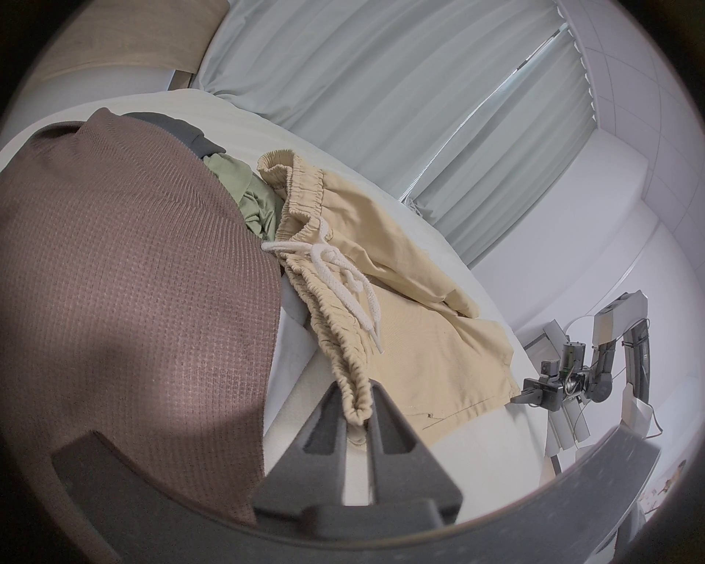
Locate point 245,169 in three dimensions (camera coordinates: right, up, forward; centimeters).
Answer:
(-11.0, 11.5, 16.2)

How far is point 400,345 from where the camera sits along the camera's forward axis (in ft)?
0.58

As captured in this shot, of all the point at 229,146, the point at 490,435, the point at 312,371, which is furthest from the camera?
the point at 229,146

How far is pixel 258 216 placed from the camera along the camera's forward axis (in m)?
0.16

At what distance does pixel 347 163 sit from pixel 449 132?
701 millimetres

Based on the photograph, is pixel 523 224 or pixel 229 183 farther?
pixel 523 224

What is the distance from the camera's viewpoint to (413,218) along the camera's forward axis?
103.7 cm

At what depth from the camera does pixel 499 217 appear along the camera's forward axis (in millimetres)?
1536

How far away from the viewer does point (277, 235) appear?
151mm

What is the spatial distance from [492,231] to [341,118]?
69.72 inches

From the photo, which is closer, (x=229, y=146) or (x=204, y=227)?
(x=204, y=227)

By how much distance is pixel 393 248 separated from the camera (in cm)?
18.2

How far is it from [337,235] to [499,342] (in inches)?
13.63

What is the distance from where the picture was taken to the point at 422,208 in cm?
135.1

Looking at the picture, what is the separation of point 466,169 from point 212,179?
1557 millimetres

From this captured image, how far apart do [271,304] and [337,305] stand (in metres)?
0.04

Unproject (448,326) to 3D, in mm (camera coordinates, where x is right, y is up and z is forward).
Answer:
(143, -67, 260)

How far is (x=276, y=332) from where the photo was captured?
0.09 m

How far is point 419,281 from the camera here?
0.672ft

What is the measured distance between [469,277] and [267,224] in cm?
105.4

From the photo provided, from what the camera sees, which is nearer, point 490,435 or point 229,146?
point 490,435

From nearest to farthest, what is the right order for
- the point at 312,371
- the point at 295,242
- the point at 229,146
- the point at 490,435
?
the point at 312,371, the point at 295,242, the point at 490,435, the point at 229,146

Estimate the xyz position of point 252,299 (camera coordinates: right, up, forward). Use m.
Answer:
(-0.050, -0.009, 0.089)
